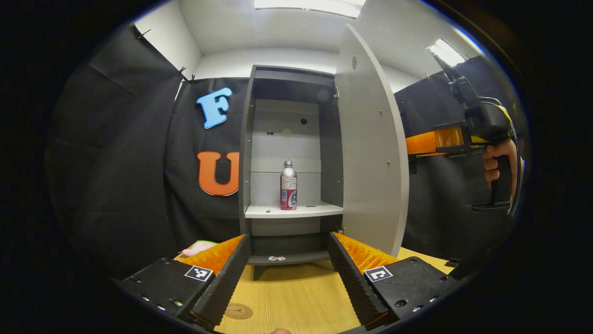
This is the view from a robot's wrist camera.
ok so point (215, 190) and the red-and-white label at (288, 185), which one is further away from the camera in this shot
point (215, 190)
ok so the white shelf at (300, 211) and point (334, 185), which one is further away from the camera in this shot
point (334, 185)
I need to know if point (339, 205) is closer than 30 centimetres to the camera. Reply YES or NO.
NO
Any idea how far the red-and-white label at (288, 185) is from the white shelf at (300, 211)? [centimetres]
10.7 centimetres
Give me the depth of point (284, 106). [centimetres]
78.8 centimetres
